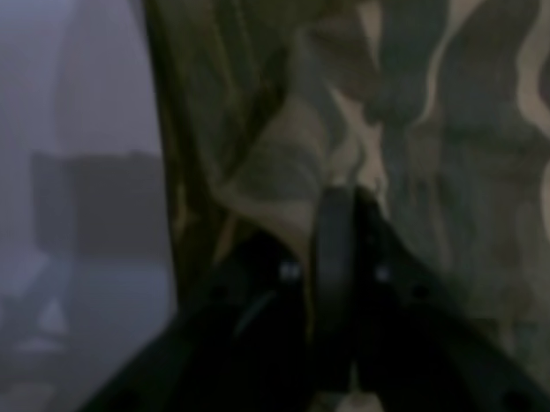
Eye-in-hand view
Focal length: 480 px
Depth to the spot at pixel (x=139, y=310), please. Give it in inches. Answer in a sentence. The depth of the spot at pixel (x=139, y=310) is 6.7 inches.
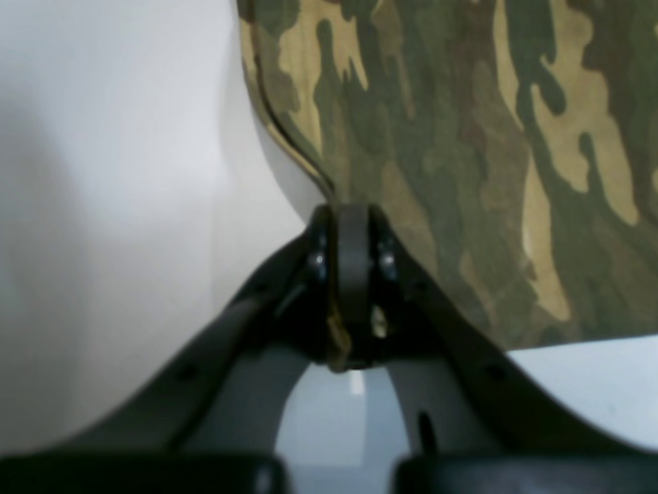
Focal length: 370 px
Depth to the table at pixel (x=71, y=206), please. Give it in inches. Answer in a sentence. The depth of the table at pixel (x=71, y=206) is 6.2 inches.
